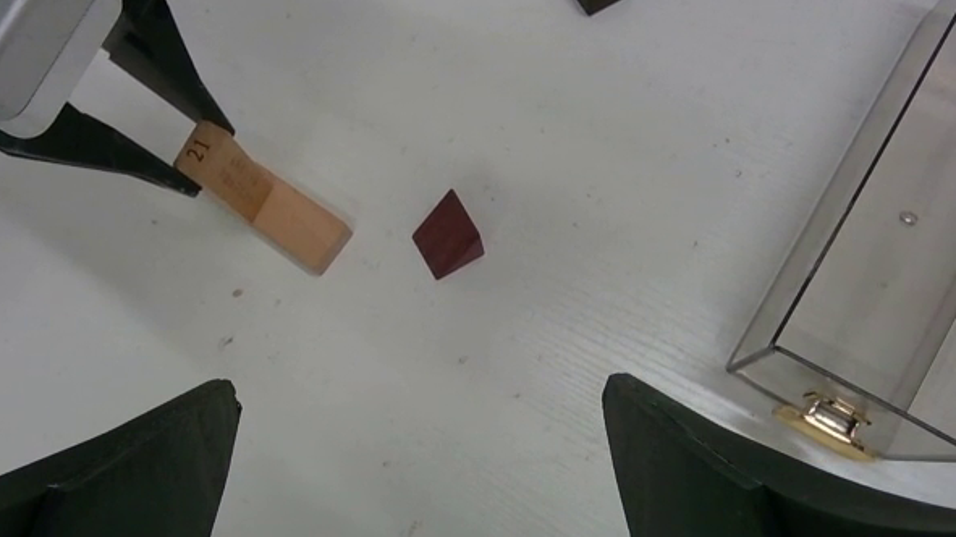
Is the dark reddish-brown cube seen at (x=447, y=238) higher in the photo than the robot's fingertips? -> Yes.
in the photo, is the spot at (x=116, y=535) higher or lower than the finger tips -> In the photo, the spot at (x=116, y=535) appears lower than the finger tips.
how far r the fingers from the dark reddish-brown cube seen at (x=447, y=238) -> I estimate 0.181 m.
